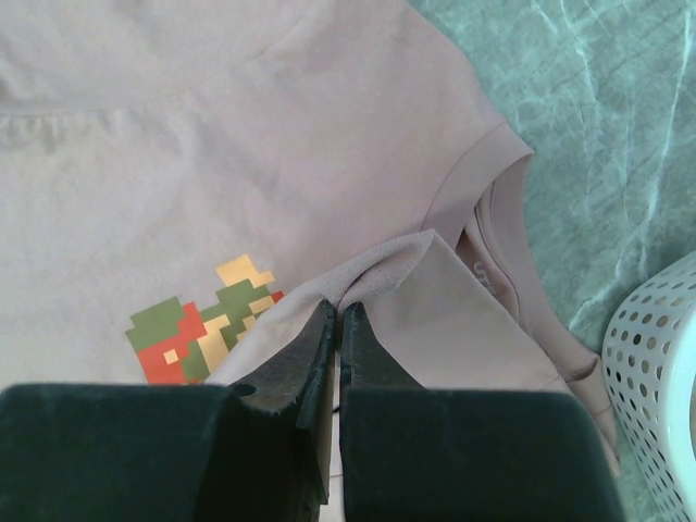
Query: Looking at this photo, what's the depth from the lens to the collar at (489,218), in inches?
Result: 9.9 inches
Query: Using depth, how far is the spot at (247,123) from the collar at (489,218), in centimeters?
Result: 14.9 centimeters
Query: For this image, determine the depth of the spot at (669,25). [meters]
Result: 0.251 meters
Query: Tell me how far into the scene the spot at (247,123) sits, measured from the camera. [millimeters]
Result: 239 millimeters
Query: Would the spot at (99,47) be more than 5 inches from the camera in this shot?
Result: yes
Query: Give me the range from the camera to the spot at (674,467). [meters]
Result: 0.184 meters
